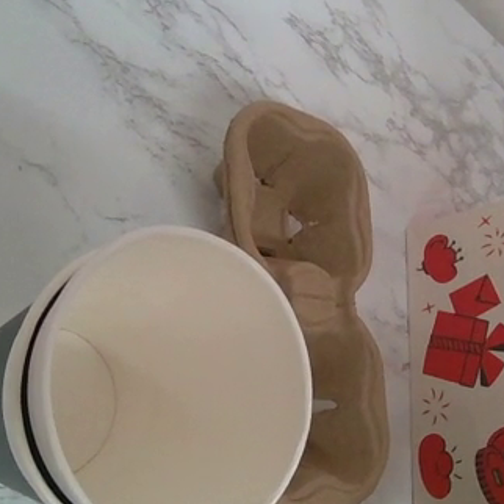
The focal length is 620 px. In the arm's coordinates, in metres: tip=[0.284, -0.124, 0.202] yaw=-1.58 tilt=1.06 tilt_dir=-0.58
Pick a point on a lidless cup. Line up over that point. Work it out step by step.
Lidless cup: pixel (165, 384)
Spot straight below the gripper: (79, 468)
Error right in the picture ≈ 0.065 m
Error up in the picture ≈ 0.033 m
Picture right, in the arm's axes = (cos(yaw), sin(yaw)) = (cos(-1.58), sin(-1.58)) = (-0.009, -1.000)
Picture up, in the arm's axes = (-sin(yaw), cos(yaw)) = (1.000, -0.009)
Move = error right * picture right + error up * picture up = 0.065 * (-0.009, -1.000) + 0.033 * (1.000, -0.009) = (0.032, -0.065) m
Target = tip + move = (0.284, -0.124) + (0.032, -0.065) = (0.316, -0.189) m
Length of the move = sqrt(0.032^2 + (-0.065)^2) = 0.072 m
Lined up before moving (within 0.02 m)? 0.072 >= 0.02, so no
